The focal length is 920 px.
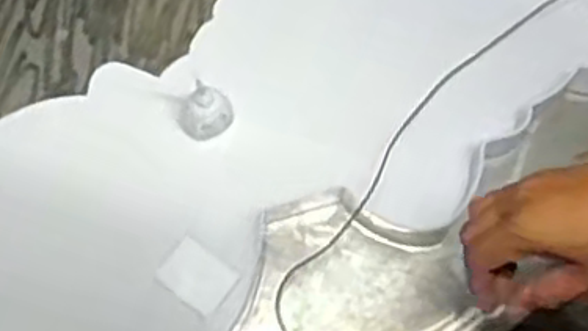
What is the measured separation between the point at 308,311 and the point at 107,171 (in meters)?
0.218

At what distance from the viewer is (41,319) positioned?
0.805 meters

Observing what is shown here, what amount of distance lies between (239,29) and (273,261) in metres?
0.235

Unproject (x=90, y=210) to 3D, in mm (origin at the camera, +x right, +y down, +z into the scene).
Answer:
(-182, 41, 816)

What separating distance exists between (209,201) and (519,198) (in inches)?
13.13

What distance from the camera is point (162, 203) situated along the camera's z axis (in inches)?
32.82

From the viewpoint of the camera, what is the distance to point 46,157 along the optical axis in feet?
2.713

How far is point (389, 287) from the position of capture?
83.2cm

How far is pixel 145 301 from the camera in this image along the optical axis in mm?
813

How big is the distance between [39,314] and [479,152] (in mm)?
417

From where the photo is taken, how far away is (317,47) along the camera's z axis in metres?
0.906

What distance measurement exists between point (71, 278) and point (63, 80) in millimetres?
206

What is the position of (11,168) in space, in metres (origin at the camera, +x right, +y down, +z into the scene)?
(-0.255, 0.003, 0.819)

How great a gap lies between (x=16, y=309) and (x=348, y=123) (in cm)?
34.7

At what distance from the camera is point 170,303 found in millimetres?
813

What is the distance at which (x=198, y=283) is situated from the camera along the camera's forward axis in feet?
2.692

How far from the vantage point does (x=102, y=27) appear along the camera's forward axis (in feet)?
2.975

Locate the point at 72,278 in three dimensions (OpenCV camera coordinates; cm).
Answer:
(-19.6, 9.9, 81.0)
